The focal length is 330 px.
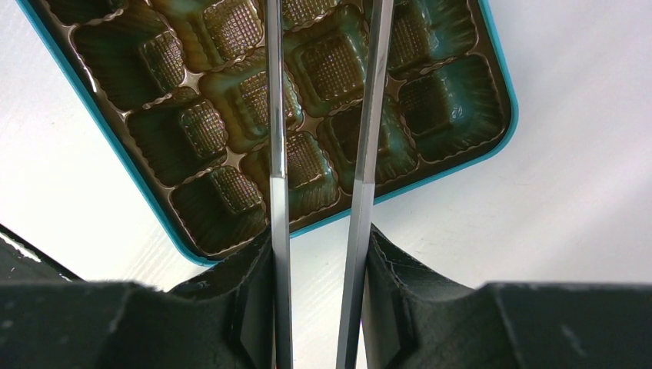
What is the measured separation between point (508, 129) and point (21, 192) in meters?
0.31

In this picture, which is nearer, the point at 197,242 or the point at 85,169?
the point at 197,242

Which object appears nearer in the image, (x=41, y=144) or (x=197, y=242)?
(x=197, y=242)

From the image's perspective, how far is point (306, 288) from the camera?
0.25 metres

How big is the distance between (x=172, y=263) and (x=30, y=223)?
0.11m

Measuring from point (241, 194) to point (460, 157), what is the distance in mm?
131

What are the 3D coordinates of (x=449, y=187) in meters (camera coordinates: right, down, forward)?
(0.083, 0.001, 0.221)

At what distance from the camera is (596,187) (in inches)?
8.57

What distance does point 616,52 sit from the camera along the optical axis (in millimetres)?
193

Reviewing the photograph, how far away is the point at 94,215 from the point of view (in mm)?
237

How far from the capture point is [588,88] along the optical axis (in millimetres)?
199

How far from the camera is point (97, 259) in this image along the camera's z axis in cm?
24.8

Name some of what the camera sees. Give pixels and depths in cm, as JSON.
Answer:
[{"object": "box", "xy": [438, 104], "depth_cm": 19.3}]

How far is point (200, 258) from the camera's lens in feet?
0.58

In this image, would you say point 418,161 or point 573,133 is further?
point 573,133

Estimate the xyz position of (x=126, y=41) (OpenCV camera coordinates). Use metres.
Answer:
(-0.105, -0.077, 0.174)

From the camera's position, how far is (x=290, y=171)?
8.19 inches

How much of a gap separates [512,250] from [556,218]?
1.41 inches
